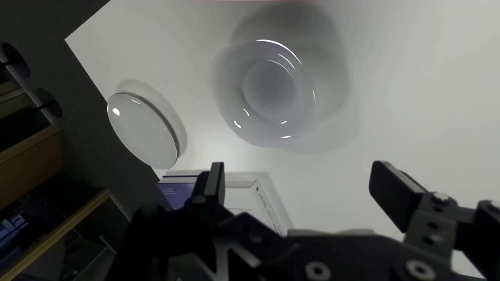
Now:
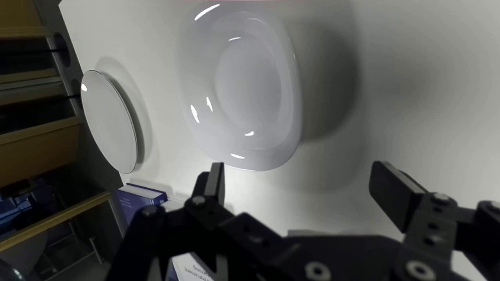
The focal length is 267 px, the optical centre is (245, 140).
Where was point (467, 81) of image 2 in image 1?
[407, 75]
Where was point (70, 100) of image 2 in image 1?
[41, 110]
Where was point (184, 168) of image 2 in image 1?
[220, 154]
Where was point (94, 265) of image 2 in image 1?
[111, 258]
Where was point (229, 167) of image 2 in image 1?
[260, 146]
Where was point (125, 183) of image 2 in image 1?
[162, 176]
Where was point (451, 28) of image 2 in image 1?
[395, 48]
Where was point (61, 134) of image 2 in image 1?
[42, 146]
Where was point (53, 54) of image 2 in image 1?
[7, 67]
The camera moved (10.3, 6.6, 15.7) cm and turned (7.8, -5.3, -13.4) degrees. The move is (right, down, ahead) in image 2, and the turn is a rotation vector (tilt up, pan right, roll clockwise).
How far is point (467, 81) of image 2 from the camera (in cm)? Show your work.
In image 1: (407, 75)
Lens distortion: small
Without the rotation = (407, 75) rotated by (-7.8, 5.3, 13.4) degrees = (447, 153)
Disparity in y = 153 - 81 = 72 px
Pixels from centre = 153 - 140 = 13 px
Depth = (focal length × move down - pixels from centre × move ahead) / disparity = (267 × 6.6 - 13 × 15.7) / 72 = (1762.2 - 204.1) / 72 = 1558.1 / 72 = 21.6 cm
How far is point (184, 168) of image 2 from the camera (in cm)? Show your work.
In image 1: (220, 154)
Lens distortion: small
Without the rotation = (220, 154) rotated by (-7.8, 5.3, 13.4) degrees = (238, 187)
Disparity in x = 238 - 184 = 54 px
Pixels from centre = 238 - 245 = -7 px
Depth = (focal length × move right - pixels from centre × move ahead) / disparity = (267 × 10.3 - (-7) × 15.7) / 54 = (2750.1 - (-109.9)) / 54 = 2860 / 54 = 53.0 cm
